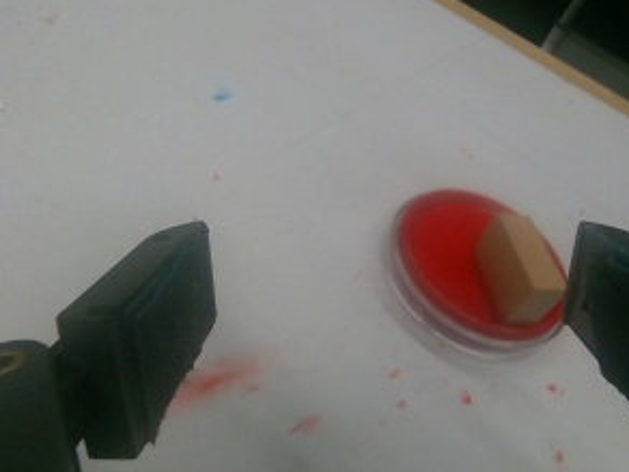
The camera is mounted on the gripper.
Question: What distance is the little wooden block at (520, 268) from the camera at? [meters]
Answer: Approximately 0.161 meters

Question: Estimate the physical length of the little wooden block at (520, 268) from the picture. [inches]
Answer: Approximately 1.6 inches

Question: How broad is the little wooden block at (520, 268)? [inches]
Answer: Approximately 1.0 inches

